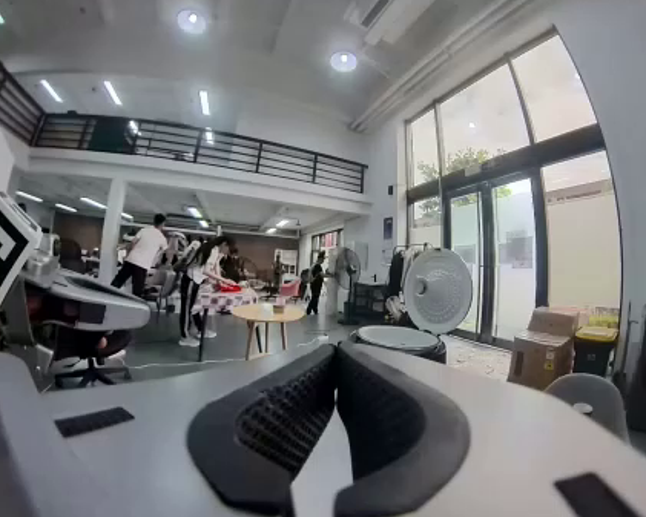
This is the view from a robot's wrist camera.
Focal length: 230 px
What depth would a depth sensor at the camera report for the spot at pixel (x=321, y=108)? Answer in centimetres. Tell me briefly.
That's 567 cm.

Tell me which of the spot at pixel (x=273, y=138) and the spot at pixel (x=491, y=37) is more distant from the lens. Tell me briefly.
It would be the spot at pixel (x=273, y=138).

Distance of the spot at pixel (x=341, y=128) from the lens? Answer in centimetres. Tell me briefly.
That's 617 cm.

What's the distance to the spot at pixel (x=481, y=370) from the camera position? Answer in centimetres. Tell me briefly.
Depth: 232 cm.

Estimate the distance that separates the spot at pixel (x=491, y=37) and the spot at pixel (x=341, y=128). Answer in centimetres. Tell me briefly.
448 cm or so.

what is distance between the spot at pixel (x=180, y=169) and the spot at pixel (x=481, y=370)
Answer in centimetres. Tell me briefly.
Close to 649 cm.

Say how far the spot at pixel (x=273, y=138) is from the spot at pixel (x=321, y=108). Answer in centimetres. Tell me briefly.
About 164 cm apart.

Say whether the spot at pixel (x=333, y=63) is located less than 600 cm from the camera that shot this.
yes

